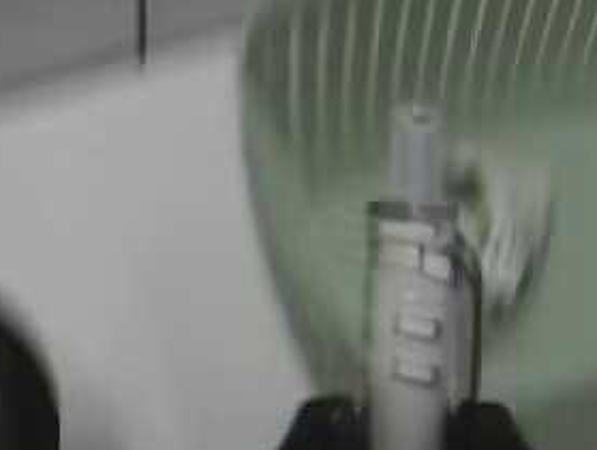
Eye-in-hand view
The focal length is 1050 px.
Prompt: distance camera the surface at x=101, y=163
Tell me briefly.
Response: Roughly 15.5 inches from the viewpoint.

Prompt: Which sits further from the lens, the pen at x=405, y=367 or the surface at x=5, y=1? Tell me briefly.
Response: the surface at x=5, y=1

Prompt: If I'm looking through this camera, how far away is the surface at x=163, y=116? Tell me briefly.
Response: Estimated at 16.2 inches.

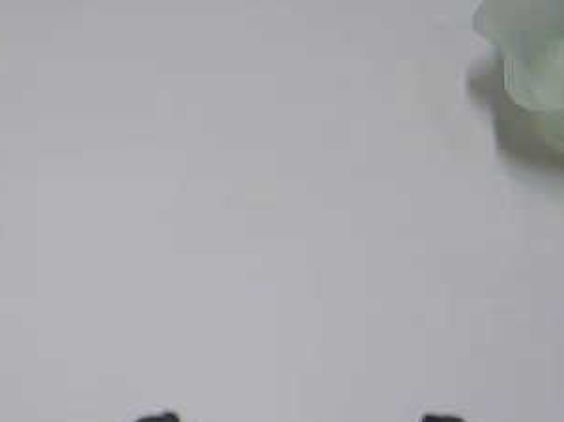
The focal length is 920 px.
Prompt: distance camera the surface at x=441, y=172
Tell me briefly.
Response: Roughly 20.6 inches from the viewpoint.

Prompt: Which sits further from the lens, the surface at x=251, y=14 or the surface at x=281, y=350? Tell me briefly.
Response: the surface at x=251, y=14

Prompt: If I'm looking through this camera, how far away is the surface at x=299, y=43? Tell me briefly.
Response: Estimated at 23.9 inches.

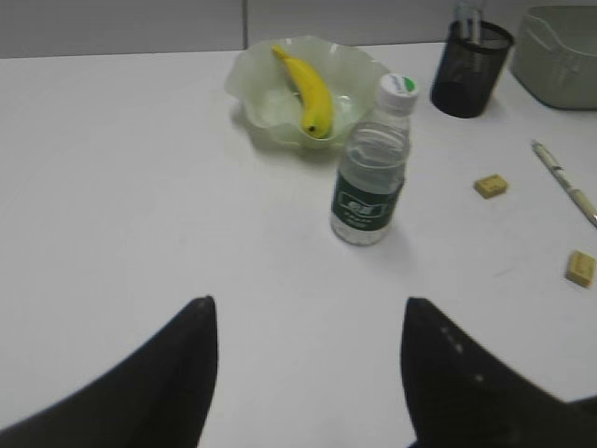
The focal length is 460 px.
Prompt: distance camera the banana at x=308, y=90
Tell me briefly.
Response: Roughly 22.5 inches from the viewpoint.

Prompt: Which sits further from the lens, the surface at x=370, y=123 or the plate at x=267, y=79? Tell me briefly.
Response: the plate at x=267, y=79

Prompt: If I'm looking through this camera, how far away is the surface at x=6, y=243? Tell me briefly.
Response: Estimated at 16.6 inches.

